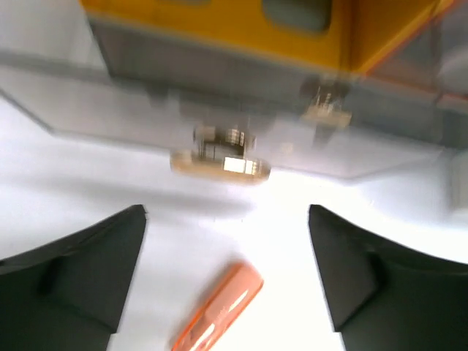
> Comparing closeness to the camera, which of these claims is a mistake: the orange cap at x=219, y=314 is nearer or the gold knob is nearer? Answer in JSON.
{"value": "the orange cap is nearer"}
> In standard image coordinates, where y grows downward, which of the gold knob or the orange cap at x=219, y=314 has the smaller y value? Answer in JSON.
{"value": "the gold knob"}
